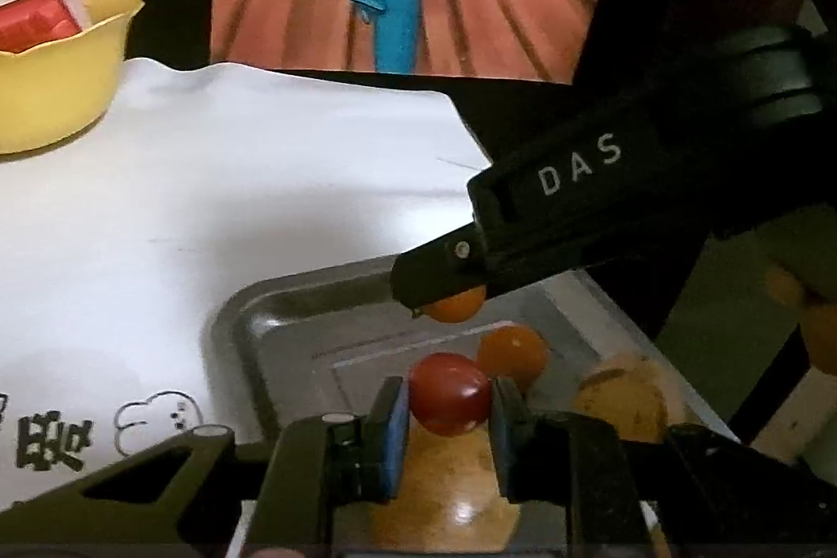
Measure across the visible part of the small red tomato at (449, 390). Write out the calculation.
Actual size ≈ 2.2 cm
Edges: (449, 353), (449, 435)
Size in pixels = 435 - 353 = 82 px
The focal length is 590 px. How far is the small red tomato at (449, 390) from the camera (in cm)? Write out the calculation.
Depth = focal length · actual size / size in pixels = 590 · 2.2 / 82 = 15.8 cm
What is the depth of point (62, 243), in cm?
30.1
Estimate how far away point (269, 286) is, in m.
0.290
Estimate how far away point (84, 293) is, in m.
0.275
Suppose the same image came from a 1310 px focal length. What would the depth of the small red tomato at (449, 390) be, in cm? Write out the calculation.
Depth = focal length · actual size / size in pixels = 1310 · 2.2 / 82 = 35.1 cm
